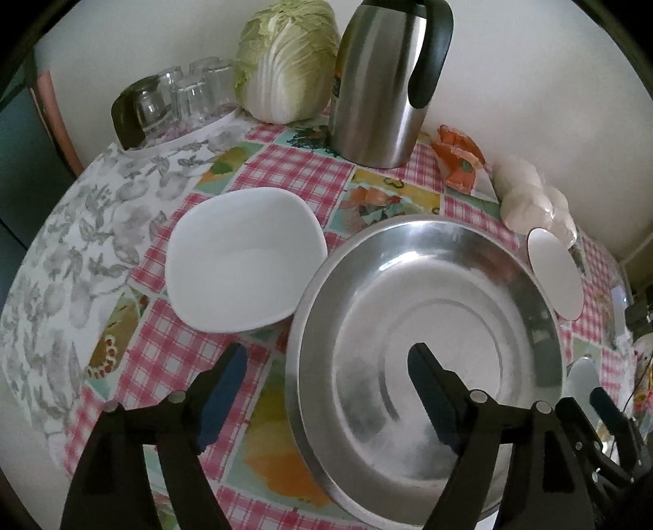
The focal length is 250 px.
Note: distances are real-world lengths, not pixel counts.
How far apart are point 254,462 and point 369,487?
3.52 inches

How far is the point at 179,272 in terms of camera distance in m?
0.152

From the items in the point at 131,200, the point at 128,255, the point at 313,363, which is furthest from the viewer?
the point at 131,200

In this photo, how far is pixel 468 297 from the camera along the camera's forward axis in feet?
0.624

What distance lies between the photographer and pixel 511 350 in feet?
0.558

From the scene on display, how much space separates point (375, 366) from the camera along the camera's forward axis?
15.9 cm

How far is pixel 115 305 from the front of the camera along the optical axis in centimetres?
18.7

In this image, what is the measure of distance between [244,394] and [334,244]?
0.155 metres

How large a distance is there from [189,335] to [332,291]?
13.0 cm

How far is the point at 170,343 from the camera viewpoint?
18.1 centimetres

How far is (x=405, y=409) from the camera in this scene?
0.486 ft

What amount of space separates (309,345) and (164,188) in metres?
0.280

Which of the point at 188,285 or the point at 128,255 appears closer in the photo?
the point at 188,285

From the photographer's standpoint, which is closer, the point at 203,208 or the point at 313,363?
the point at 313,363

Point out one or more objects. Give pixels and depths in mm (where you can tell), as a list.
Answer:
- wide steel basin (428, 310): 182 mm
- white squarish bowl (245, 261): 216 mm
- cabbage (286, 61)

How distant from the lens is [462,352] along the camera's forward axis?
0.560 ft

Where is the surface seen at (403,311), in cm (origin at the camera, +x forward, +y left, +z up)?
(17.8, -5.8, -2.3)

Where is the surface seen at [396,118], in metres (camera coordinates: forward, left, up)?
(0.241, -0.084, 0.190)
